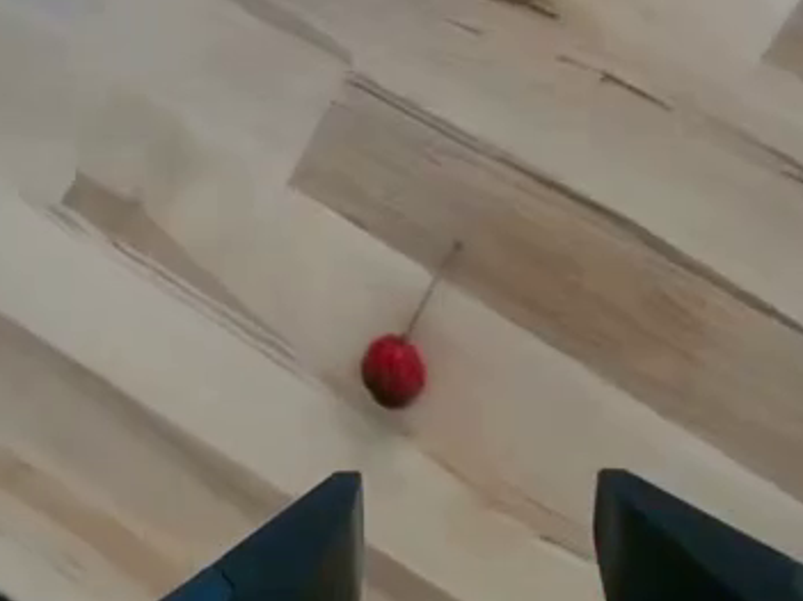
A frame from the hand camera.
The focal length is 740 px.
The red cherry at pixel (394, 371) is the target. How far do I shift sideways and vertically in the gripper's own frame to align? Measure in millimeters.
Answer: left: 16 mm and down: 22 mm
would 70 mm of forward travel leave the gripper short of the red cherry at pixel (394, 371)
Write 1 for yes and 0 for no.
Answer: 1
